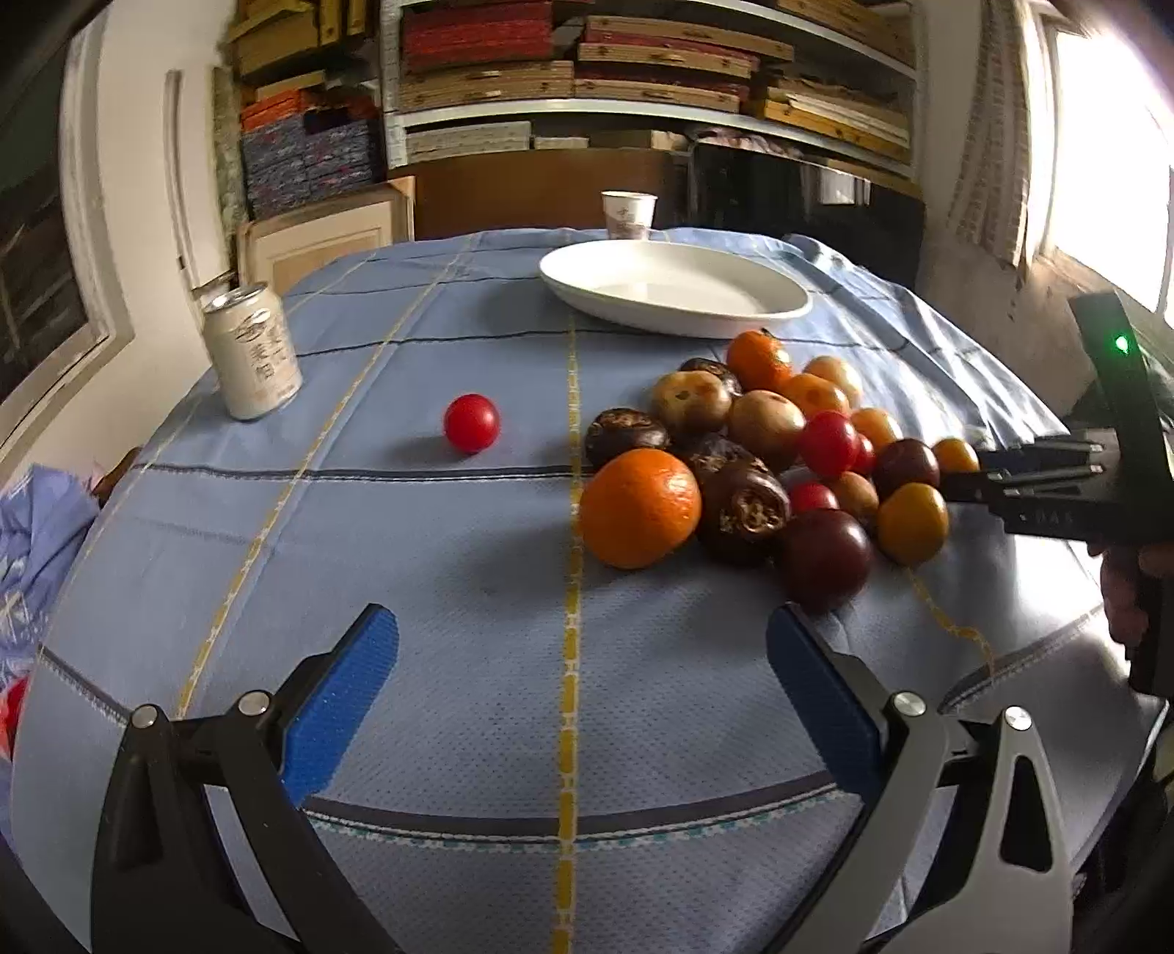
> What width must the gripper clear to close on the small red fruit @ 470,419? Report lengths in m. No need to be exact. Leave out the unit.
0.03
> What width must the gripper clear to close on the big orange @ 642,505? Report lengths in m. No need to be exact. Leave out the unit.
0.05
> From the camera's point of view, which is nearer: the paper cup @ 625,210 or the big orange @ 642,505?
big orange
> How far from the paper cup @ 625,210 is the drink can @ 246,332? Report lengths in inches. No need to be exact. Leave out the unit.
19
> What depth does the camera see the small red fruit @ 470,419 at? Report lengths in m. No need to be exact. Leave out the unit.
0.22
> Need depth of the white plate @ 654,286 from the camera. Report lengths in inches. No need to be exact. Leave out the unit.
17
